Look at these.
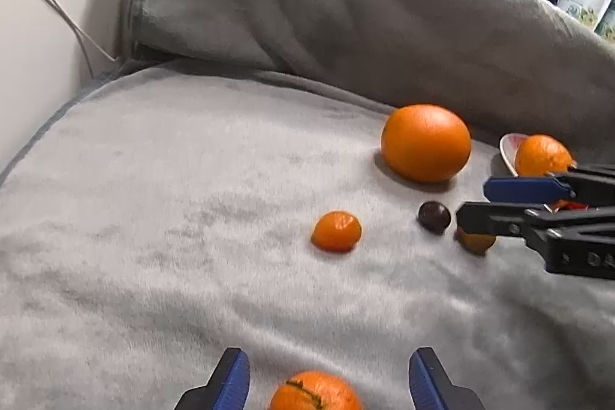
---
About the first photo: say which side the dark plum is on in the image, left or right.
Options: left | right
right
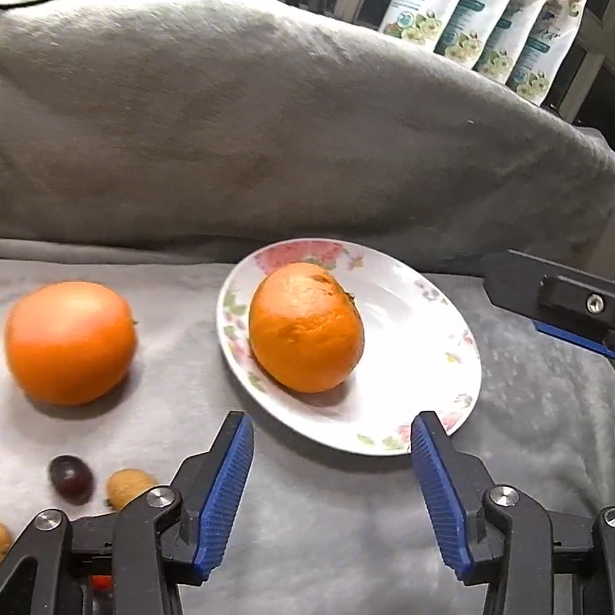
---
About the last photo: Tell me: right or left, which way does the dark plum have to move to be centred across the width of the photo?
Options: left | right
right
